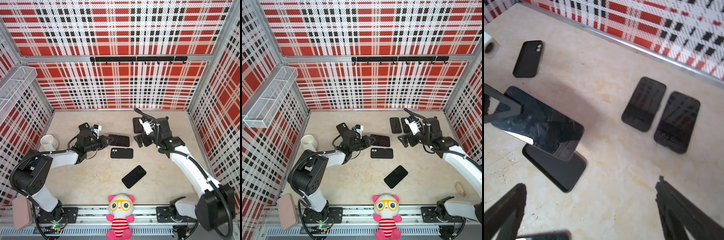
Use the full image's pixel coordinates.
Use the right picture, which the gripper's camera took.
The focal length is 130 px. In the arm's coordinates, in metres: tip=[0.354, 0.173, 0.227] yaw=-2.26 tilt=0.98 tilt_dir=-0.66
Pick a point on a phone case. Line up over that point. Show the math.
Phone case: pixel (561, 172)
Spot straight below the gripper: (595, 196)
Error right in the image ≈ -0.075 m
Error up in the image ≈ 0.044 m
Image right, in the arm's axes = (cos(yaw), sin(yaw)) = (cos(-2.26), sin(-2.26)) = (-0.636, -0.772)
Image up, in the arm's axes = (-sin(yaw), cos(yaw)) = (0.772, -0.636)
Move = error right × image right + error up × image up = -0.075 × (-0.636, -0.772) + 0.044 × (0.772, -0.636) = (0.082, 0.030) m
Target = tip + move = (0.354, 0.173) + (0.082, 0.030) = (0.436, 0.203) m
Distance to move = √(0.082² + 0.030²) = 0.087 m
Lined up before moving (within 0.02 m)? 0.087 ≥ 0.02, so no
